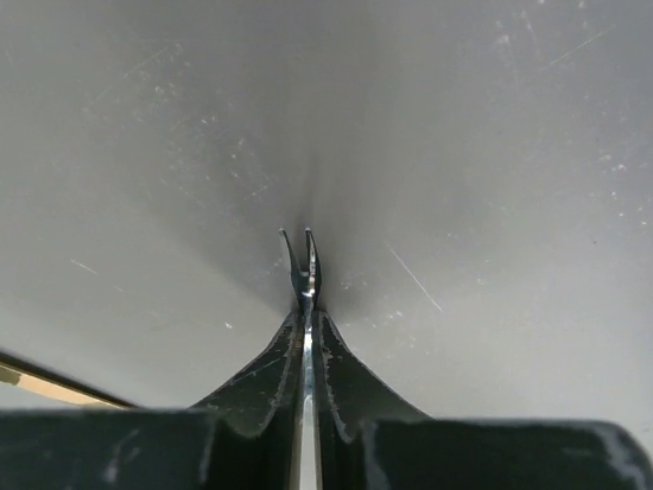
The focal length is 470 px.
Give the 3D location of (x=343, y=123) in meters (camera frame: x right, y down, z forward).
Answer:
(0.004, -0.025, 0.099)

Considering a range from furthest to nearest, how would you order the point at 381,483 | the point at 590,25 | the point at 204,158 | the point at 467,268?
1. the point at 467,268
2. the point at 204,158
3. the point at 590,25
4. the point at 381,483

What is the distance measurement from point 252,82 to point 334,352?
2.37 inches

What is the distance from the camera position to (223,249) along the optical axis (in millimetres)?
126

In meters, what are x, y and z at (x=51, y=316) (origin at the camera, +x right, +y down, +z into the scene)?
(-0.091, 0.024, 0.151)

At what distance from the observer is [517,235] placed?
11.8 centimetres

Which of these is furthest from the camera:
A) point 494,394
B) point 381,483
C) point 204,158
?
point 494,394

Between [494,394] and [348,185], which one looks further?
[494,394]

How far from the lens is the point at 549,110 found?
9.5cm

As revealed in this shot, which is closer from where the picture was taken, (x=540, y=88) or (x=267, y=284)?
(x=540, y=88)

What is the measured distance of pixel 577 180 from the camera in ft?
0.348

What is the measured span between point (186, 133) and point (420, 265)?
69 millimetres

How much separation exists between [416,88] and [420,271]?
0.175ft

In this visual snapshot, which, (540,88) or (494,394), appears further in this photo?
(494,394)

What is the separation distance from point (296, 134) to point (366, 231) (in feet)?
0.106

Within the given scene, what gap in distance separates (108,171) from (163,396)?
11.2 cm

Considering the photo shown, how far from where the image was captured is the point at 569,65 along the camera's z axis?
8.8 cm

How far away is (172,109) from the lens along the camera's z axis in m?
0.098

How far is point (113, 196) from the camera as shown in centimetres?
11.4

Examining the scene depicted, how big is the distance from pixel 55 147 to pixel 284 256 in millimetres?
61

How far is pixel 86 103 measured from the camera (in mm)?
97

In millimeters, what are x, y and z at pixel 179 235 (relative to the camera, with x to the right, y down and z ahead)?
(-39, -2, 123)

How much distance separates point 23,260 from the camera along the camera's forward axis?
0.132 meters
